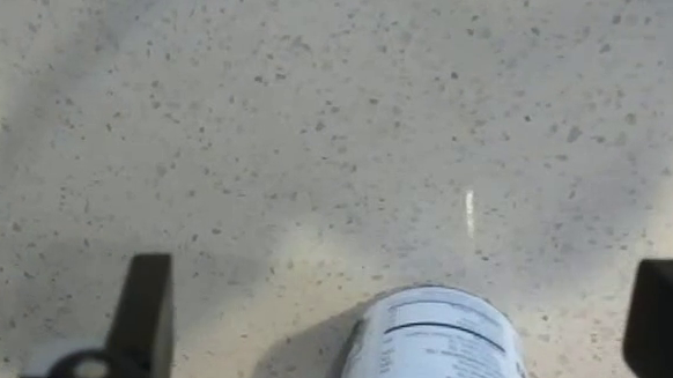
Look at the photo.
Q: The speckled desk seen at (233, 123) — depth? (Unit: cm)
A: 33.9 centimetres
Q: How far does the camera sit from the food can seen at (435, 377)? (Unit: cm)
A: 29.6 centimetres
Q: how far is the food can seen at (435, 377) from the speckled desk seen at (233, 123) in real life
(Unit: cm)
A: 12.6 centimetres
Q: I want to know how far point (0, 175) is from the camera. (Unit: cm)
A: 35.9 centimetres
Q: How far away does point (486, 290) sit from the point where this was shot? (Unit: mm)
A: 356 millimetres
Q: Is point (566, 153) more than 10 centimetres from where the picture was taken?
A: yes
